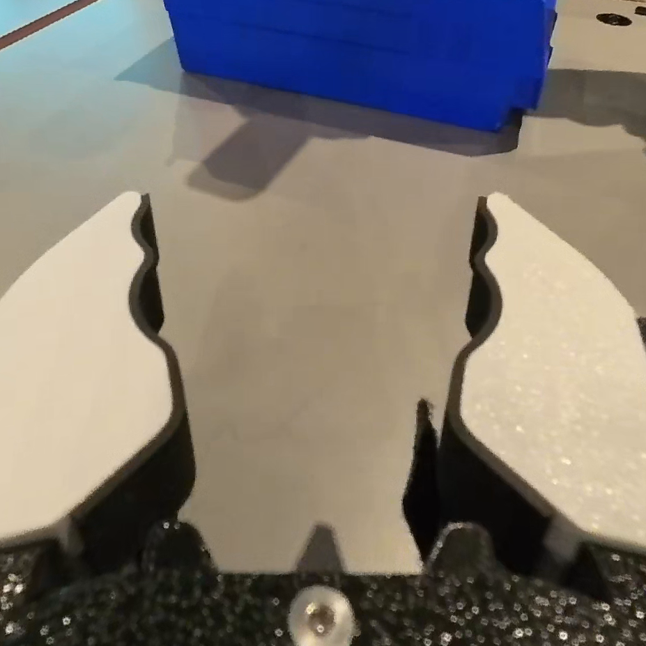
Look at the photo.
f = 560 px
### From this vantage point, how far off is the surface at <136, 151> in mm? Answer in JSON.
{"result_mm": 363}

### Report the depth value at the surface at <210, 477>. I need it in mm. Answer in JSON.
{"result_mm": 226}

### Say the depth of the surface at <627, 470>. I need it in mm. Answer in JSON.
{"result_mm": 71}

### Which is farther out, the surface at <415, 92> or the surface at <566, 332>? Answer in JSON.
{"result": "surface at <415, 92>"}

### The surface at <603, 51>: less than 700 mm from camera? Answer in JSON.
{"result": true}

